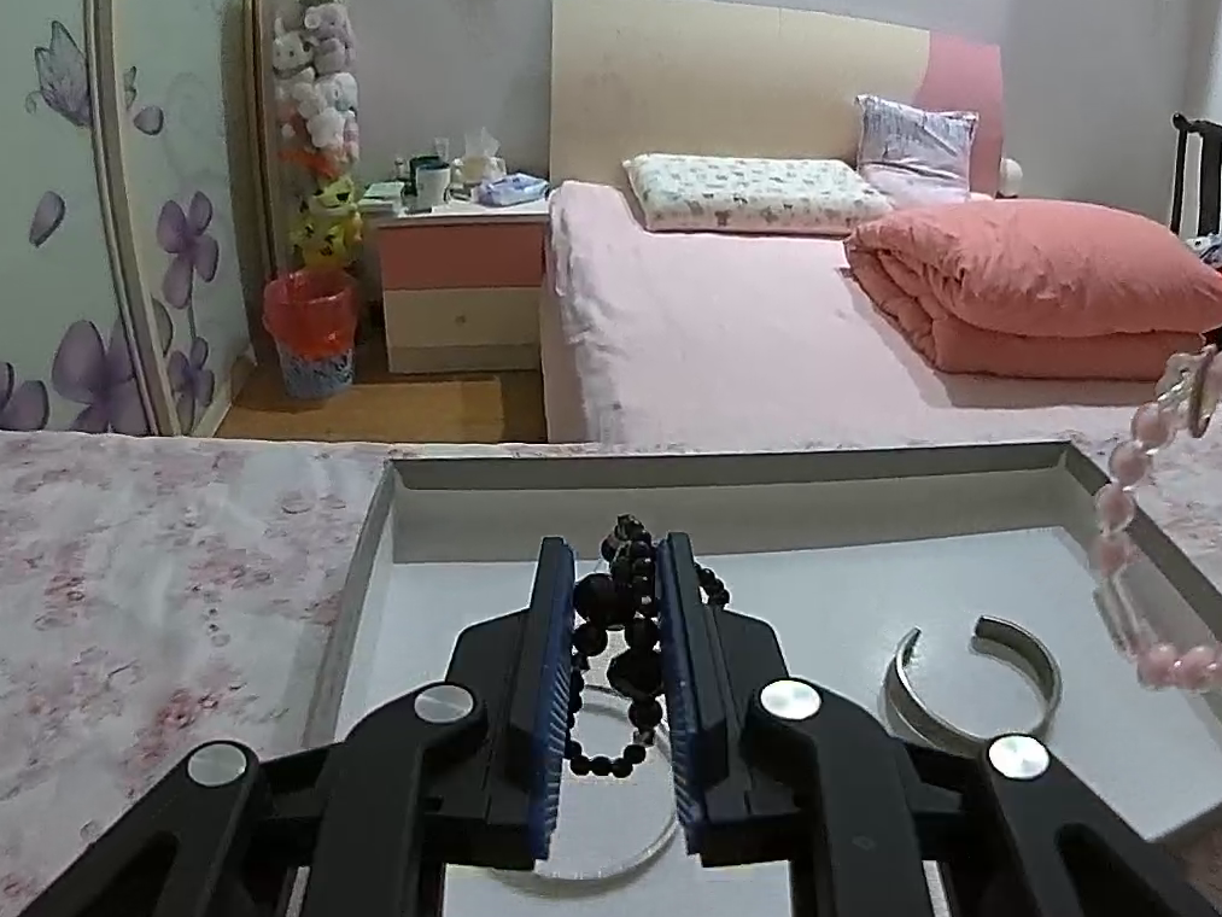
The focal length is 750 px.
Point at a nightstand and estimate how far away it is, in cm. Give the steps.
Location: (460, 266)
Edges: (457, 201), (464, 370)
Apparent size = √((464 − 457)² + (370 − 201)²) = 169 px
Physical size ≈ 46.4 cm
Depth = focal length × physical size / apparent size = 750 × 46.4 / 169 = 205.9 cm
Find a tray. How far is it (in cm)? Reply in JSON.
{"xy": [848, 549], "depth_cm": 30.3}
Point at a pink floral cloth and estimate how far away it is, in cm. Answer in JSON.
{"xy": [11, 593], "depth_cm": 23.3}
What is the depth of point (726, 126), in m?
2.10
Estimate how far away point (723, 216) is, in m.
1.77
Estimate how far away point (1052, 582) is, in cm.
27.9
